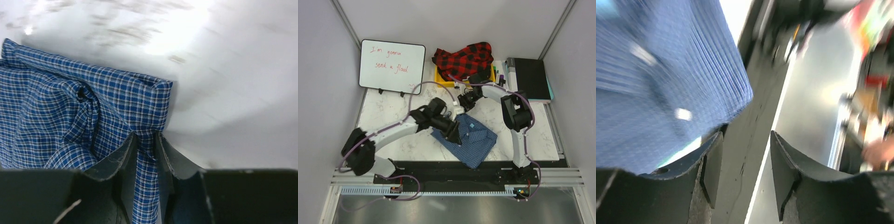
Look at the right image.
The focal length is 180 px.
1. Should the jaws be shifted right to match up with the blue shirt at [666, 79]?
No
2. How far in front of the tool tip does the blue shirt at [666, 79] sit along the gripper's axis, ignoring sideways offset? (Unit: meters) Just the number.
0.070
